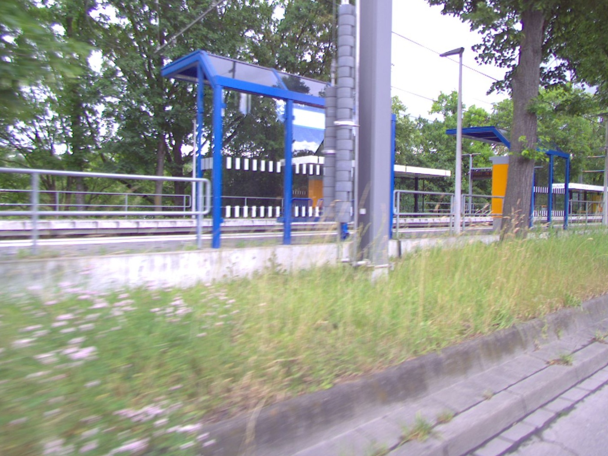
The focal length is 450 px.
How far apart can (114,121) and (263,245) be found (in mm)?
15001

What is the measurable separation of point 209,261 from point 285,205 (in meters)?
1.54

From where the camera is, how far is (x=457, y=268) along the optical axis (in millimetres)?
6357

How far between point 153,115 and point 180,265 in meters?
13.0

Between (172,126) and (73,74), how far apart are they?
53.3 feet

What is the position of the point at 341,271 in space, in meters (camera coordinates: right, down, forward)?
(0.56, 0.62, 6.61)

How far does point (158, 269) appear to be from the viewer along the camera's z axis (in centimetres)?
544

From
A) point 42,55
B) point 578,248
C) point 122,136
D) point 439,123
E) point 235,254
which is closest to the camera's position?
point 42,55

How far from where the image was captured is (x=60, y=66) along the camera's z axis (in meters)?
3.10

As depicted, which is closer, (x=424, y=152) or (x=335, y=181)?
(x=335, y=181)

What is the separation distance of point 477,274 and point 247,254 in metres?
3.04

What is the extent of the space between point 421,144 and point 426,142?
241 centimetres

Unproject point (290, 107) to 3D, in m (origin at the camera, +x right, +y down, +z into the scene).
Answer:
(-0.20, -1.77, 6.74)

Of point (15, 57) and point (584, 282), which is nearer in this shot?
point (15, 57)

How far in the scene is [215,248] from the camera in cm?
594

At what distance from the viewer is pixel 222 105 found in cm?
605

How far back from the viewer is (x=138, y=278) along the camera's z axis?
17.3 ft

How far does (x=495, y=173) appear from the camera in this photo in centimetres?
1161

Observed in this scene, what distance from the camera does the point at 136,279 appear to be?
17.3ft

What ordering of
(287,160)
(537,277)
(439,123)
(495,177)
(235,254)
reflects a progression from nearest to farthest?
(537,277) → (235,254) → (287,160) → (495,177) → (439,123)

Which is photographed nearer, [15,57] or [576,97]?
[15,57]

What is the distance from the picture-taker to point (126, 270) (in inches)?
205

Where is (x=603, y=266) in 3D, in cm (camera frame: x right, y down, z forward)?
(460, 57, 675)
